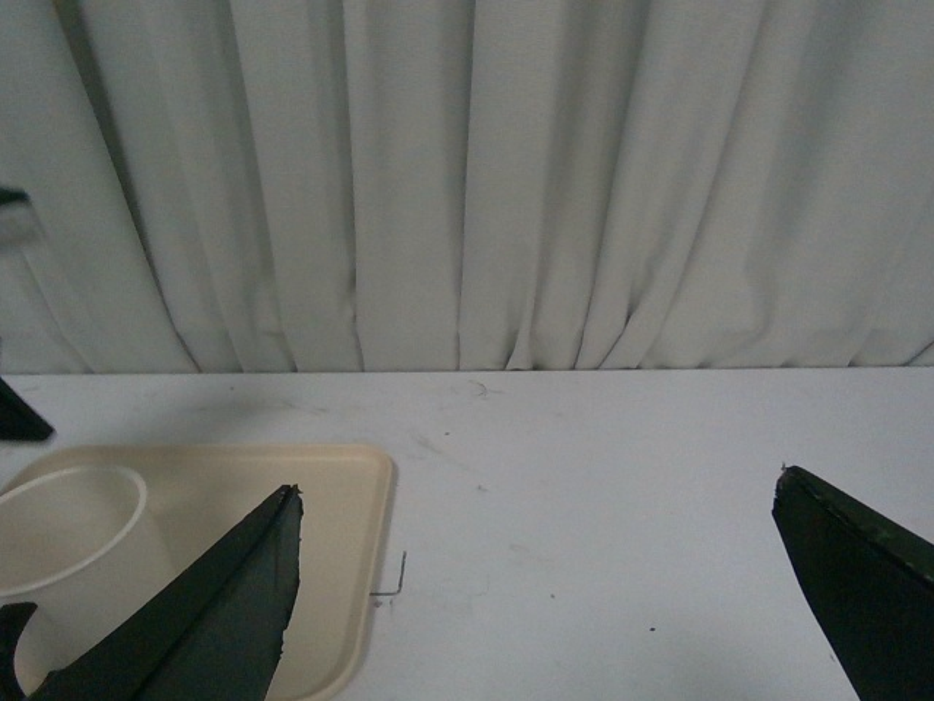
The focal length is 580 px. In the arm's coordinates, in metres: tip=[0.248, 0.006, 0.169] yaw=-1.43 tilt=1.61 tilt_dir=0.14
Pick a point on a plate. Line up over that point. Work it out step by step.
Plate: at (313, 489)
Where the gripper would land: below the picture
Offset right in the picture ≈ -0.135 m
Offset up in the picture ≈ 0.285 m
Picture right, in the arm's axes = (cos(yaw), sin(yaw)) = (cos(-1.43), sin(-1.43)) = (0.140, -0.990)
Picture up, in the arm's axes = (-sin(yaw), cos(yaw)) = (0.990, 0.140)
Move = offset right · picture right + offset up · picture up = -0.135 · (0.140, -0.990) + 0.285 · (0.990, 0.140) = (0.263, 0.174) m
Goal = tip + move = (0.248, 0.006) + (0.263, 0.174) = (0.511, 0.180) m
Length of the move = √(0.263² + 0.174²) = 0.315 m
Lined up to begin with (within 0.02 m)? 0.315 ≥ 0.02, so no
